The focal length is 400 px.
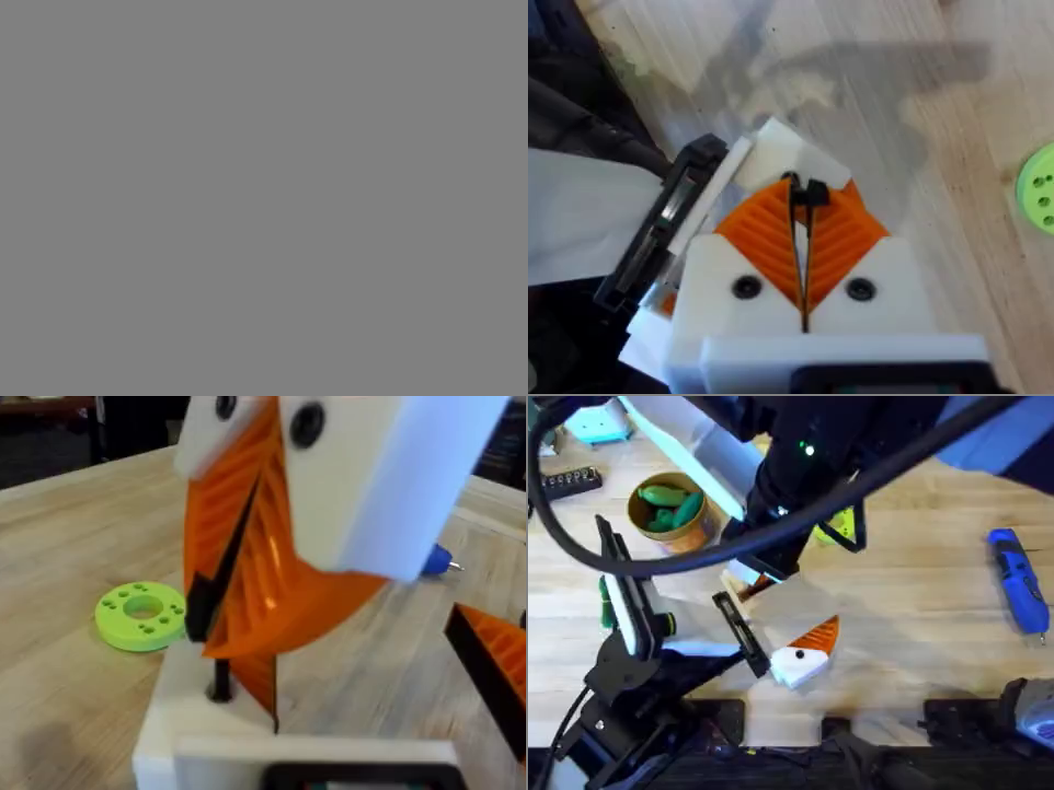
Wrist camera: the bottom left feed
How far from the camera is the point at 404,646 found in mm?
426

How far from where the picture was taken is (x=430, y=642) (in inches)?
17.17

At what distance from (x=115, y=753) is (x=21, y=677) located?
112mm

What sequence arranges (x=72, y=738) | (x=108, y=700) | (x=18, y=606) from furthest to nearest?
(x=18, y=606) > (x=108, y=700) > (x=72, y=738)

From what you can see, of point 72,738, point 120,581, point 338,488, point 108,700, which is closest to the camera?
point 338,488

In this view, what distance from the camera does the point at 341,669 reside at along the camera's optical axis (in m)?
0.385

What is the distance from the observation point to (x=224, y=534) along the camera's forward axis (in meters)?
0.145

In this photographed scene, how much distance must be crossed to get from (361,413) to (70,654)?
13.49 inches

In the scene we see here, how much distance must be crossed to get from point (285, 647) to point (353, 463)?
0.062 metres

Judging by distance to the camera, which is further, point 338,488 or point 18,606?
point 18,606

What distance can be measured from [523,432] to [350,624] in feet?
4.637

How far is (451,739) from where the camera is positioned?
33.5 centimetres

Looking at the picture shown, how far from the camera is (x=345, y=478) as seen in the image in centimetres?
9.2

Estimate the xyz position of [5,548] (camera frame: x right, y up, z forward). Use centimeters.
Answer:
(-30.2, 5.2, 47.4)

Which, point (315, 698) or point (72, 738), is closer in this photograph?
point (72, 738)

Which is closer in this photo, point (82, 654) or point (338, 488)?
point (338, 488)

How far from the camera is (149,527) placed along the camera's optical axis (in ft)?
1.815

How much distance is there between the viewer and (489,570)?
0.593 metres

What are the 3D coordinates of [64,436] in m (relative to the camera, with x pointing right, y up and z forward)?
(-1.457, 1.151, 2.978)

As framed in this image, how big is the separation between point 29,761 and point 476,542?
0.682 metres

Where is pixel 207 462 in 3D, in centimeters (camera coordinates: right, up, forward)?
(-2.0, 4.8, 14.6)

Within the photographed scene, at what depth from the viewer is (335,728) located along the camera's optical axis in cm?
33.0

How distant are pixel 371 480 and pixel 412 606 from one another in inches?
17.07
